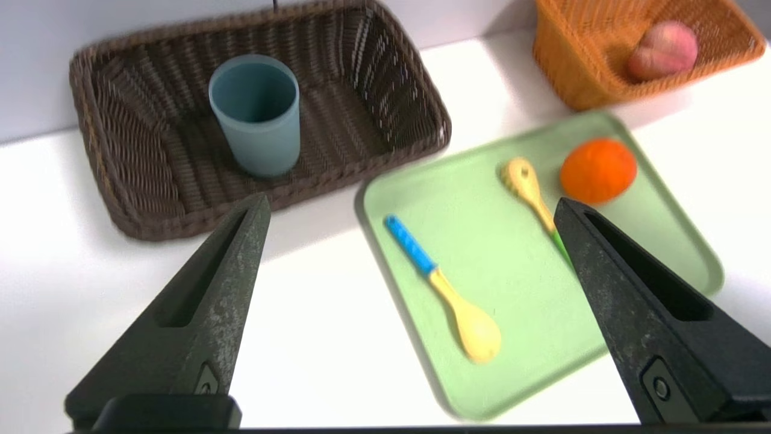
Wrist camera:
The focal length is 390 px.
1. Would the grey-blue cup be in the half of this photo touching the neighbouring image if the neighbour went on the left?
yes
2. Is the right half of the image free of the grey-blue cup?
yes
